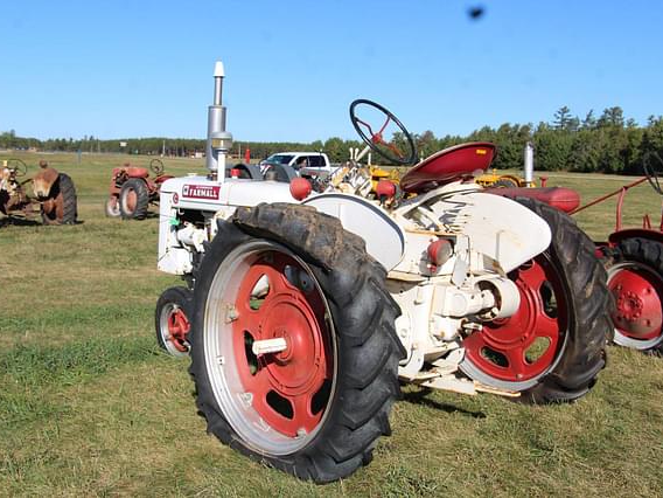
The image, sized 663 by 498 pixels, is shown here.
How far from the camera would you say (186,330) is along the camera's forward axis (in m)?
4.82

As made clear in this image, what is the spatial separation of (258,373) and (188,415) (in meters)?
0.62

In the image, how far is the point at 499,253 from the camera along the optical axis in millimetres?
3883

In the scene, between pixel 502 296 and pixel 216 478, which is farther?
pixel 502 296

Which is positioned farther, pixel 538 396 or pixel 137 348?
pixel 137 348

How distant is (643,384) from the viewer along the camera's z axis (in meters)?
4.88

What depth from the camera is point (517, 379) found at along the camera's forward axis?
14.2ft

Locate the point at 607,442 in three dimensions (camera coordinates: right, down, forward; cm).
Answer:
(147, 103, 374)

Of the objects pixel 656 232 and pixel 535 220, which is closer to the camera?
pixel 535 220

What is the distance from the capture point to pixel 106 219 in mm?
15505

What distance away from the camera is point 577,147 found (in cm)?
5288

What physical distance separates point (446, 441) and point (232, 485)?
121 cm

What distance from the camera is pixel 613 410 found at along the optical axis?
4248 mm

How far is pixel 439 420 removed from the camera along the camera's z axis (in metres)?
3.94

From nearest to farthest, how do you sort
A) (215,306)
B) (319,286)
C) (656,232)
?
(319,286)
(215,306)
(656,232)

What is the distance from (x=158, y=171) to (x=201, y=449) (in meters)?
14.2

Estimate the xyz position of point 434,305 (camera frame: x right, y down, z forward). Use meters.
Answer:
(0.51, 0.28, 3.47)

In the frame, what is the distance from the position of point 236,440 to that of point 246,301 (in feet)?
2.26

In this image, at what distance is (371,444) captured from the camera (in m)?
2.83

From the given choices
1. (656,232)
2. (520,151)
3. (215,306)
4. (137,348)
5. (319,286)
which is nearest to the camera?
(319,286)

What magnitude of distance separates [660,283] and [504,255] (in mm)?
2643

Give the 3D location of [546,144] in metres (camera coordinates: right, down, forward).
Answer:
(16.20, -7.86, 52.85)

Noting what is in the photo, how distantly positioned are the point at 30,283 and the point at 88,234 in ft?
15.2
